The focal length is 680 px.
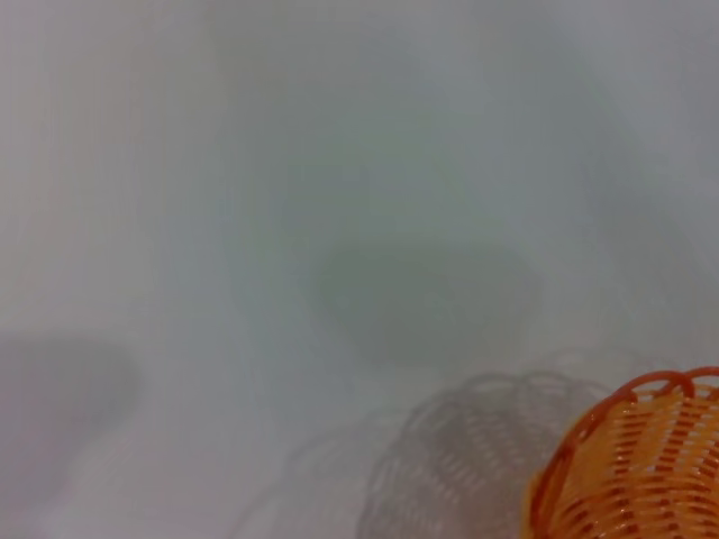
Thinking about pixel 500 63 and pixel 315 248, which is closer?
pixel 315 248

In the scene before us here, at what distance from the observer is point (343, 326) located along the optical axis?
263 mm

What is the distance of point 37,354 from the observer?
0.21m

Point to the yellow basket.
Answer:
(631,467)

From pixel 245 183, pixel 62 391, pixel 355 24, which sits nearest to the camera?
pixel 62 391

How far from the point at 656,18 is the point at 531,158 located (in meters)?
0.21

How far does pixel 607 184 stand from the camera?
377 millimetres

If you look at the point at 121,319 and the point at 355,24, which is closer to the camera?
the point at 121,319

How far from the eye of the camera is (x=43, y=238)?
22.3 cm

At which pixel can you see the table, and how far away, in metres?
[337,225], 0.280 metres

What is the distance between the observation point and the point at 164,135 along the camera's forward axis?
26.0cm

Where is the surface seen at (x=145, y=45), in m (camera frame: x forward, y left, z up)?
(0.272, 0.081, 0.090)

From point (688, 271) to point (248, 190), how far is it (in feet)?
0.83

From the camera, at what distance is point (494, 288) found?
12.06 inches

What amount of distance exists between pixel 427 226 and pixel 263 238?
7.9 centimetres

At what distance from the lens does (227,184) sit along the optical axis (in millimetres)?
264

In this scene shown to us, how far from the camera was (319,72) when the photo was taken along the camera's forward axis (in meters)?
0.31

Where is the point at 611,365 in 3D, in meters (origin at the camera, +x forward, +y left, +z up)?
(0.321, -0.121, -0.044)

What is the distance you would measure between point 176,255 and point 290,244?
0.147 feet
